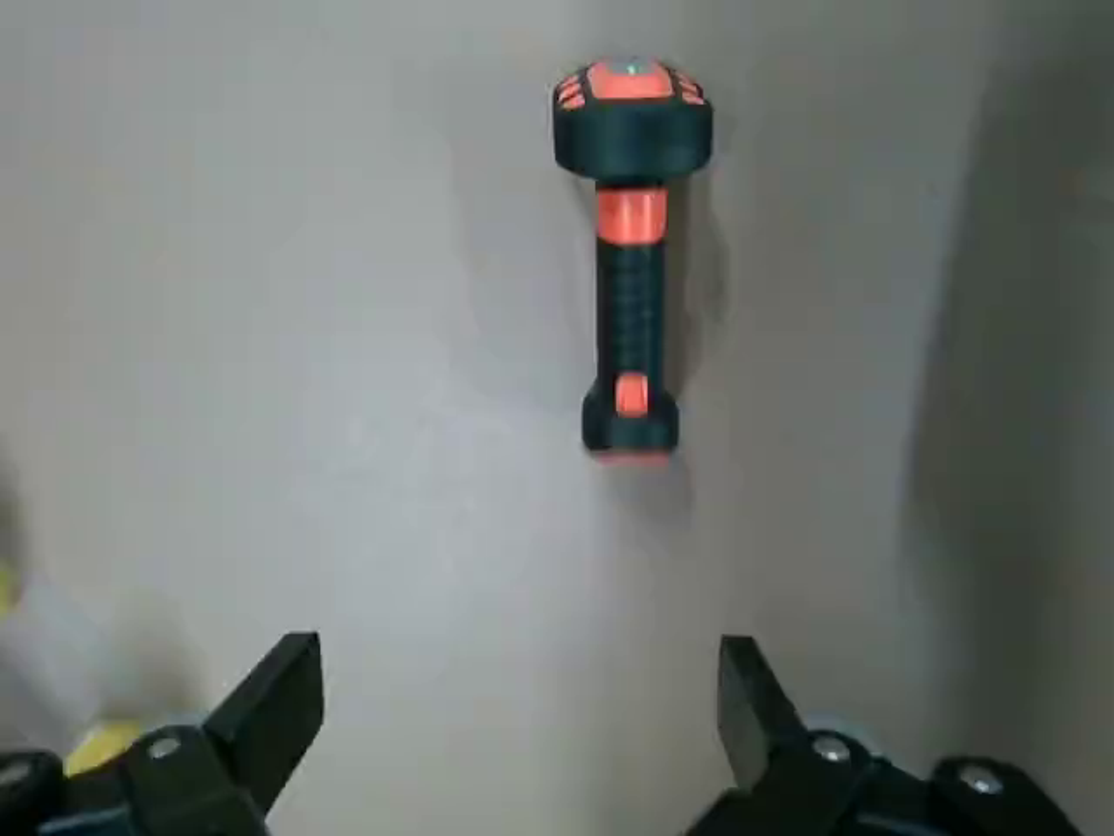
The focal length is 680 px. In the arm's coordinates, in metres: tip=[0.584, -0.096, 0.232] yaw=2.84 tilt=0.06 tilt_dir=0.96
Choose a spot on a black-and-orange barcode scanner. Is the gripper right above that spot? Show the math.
Black-and-orange barcode scanner: pixel (632, 121)
Where the gripper would land: (559, 442)
Error right in the image ≈ 0.032 m
Error up in the image ≈ 0.148 m
Image right, in the arm's axes = (cos(yaw), sin(yaw)) = (cos(2.84), sin(2.84)) = (-0.955, 0.297)
Image up, in the arm's axes = (-sin(yaw), cos(yaw)) = (-0.297, -0.955)
Move = error right × image right + error up × image up = 0.032 × (-0.955, 0.297) + 0.148 × (-0.297, -0.955) = (-0.075, -0.132) m
New position = tip + move = (0.584, -0.096) + (-0.075, -0.132) = (0.509, -0.228) m
Length of the move = √((-0.075)² + (-0.132)²) = 0.152 m
Lined up (within 0.02 m)? 0.152 ≥ 0.02, so no
